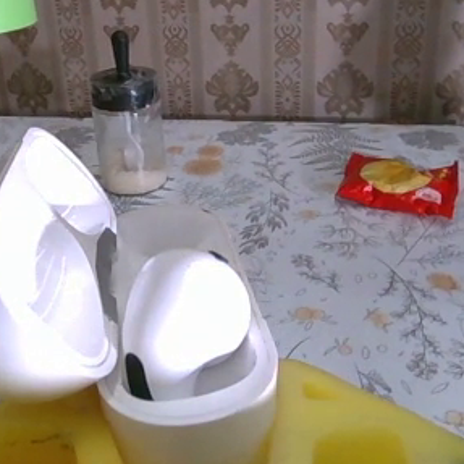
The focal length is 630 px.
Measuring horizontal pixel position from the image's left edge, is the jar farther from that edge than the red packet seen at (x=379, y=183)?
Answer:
No
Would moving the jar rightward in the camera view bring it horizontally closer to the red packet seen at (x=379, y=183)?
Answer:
Yes
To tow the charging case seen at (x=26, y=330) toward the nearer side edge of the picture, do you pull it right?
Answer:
No
